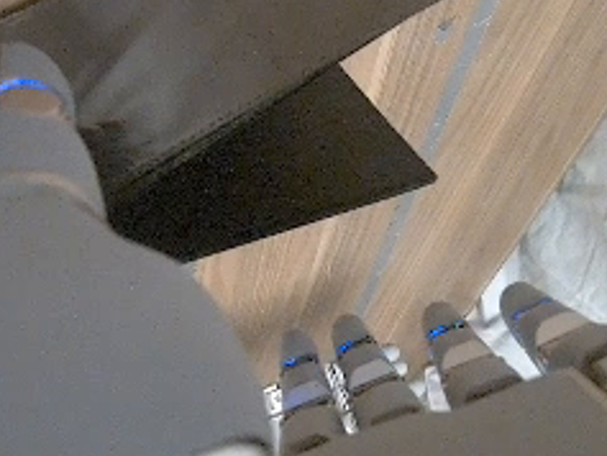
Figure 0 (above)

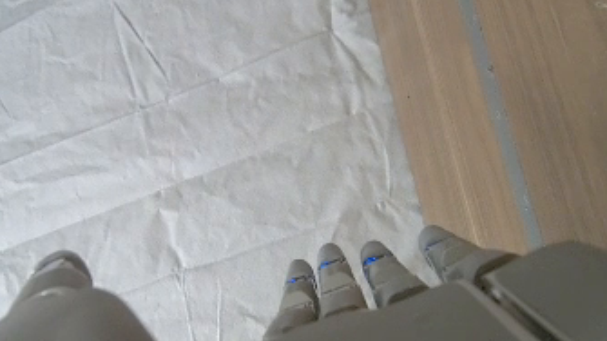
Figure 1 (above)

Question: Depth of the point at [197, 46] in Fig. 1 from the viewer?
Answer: It's 59.2 cm away.

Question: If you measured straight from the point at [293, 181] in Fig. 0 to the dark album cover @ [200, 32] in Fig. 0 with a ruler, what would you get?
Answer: They're about 5.9 cm apart.

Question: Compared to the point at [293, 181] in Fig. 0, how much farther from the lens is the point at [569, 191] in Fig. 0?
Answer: 46.2 cm behind.

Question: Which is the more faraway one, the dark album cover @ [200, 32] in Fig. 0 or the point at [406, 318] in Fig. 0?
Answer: The point at [406, 318] in Fig. 0, I'd say.

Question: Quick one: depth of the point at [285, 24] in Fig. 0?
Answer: 19.2 cm from the camera.

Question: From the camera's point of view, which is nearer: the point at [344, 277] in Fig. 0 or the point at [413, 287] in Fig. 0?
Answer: the point at [344, 277] in Fig. 0

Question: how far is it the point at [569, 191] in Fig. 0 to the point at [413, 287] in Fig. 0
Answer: Around 20.7 cm.

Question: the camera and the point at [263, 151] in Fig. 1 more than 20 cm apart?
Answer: yes

